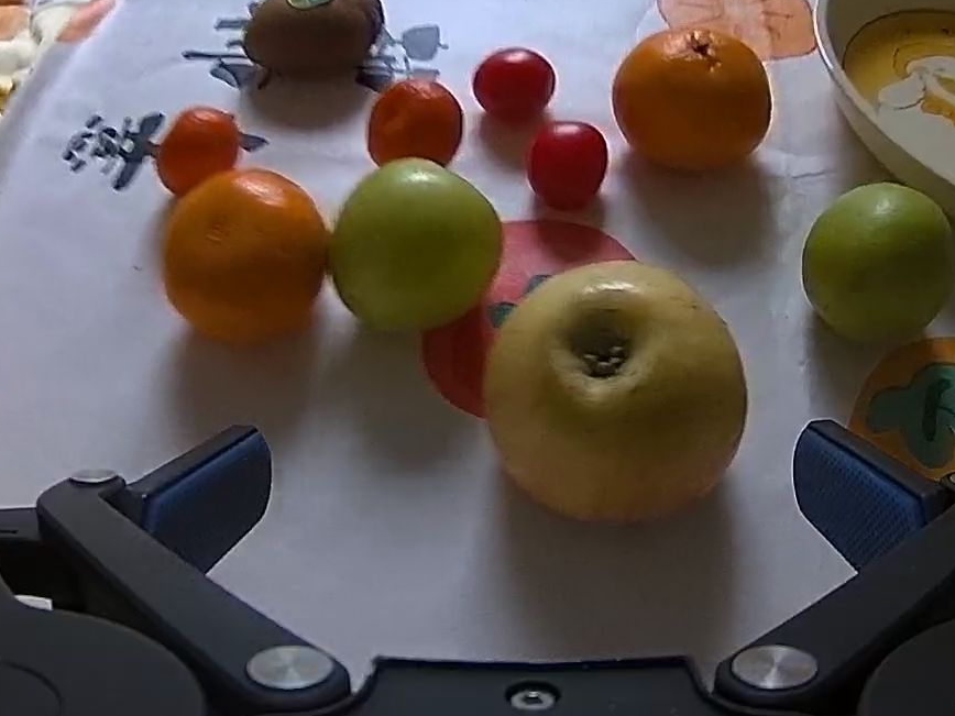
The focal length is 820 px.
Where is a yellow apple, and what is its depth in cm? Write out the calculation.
Position in the image: (616, 394)
Opposite edges: (484, 391), (745, 391)
Size in pixels = 745 - 484 = 261 px
True size ≈ 6.8 cm
Depth = focal length · true size / size in pixels = 820 · 6.8 / 261 = 21.4 cm
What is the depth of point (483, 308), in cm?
28.0
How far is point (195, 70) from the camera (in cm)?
37.0
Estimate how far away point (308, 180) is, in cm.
32.1
